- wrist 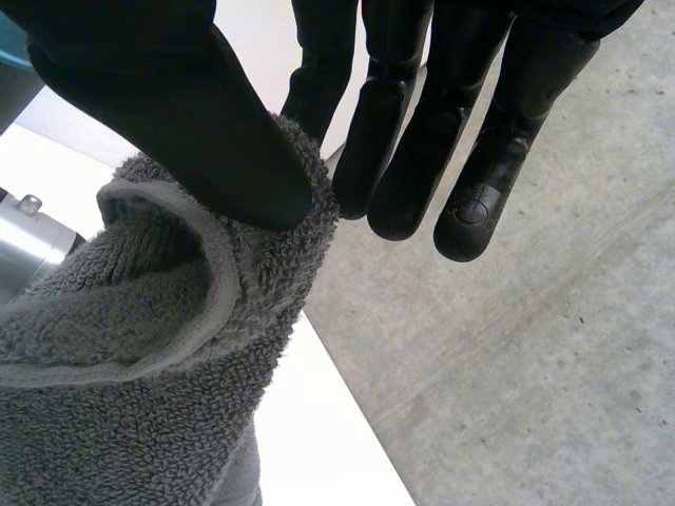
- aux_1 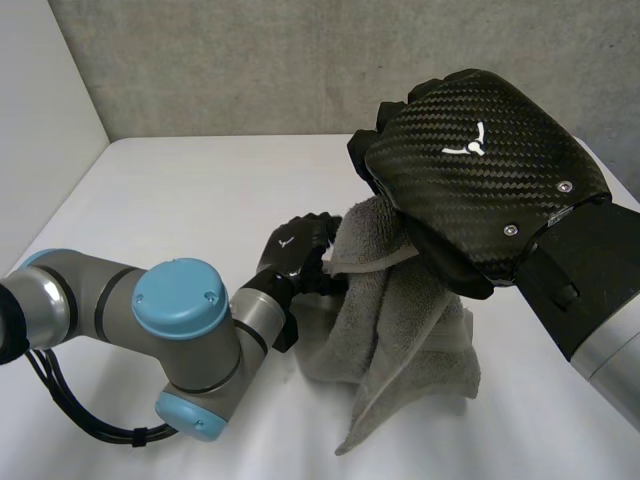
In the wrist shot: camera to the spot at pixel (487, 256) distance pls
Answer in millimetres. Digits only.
792
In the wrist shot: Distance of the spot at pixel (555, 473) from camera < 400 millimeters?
no
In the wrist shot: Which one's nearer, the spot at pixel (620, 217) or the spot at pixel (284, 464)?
spot at pixel (284, 464)
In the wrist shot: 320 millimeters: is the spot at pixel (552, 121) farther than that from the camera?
yes
